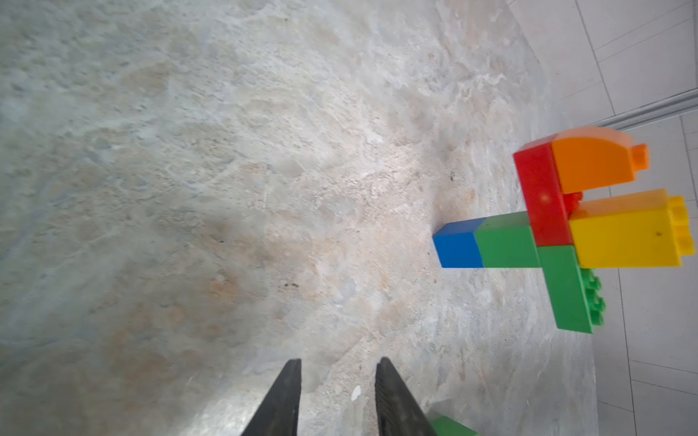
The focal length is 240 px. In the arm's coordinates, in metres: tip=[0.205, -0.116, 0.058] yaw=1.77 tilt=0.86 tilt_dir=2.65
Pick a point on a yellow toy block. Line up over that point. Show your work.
Yellow toy block: at (612, 233)
Where the gripper would land: (285, 339)
Offset right in the image ≈ 0.148 m
Offset up in the image ≈ 0.054 m
Image right, in the arm's axes = (cos(yaw), sin(yaw)) = (cos(1.77), sin(1.77)) = (-0.198, 0.980)
Image up, in the arm's axes = (-sin(yaw), cos(yaw)) = (-0.980, -0.198)
Move = offset right × image right + offset up × image up = 0.148 × (-0.198, 0.980) + 0.054 × (-0.980, -0.198) = (-0.082, 0.134) m
New position = tip + move = (0.205, -0.116) + (-0.082, 0.134) = (0.123, 0.018) m
Distance to move = √((-0.082)² + 0.134²) = 0.157 m
Lined up before the move (within 0.02 m)? 0.157 ≥ 0.02, so no
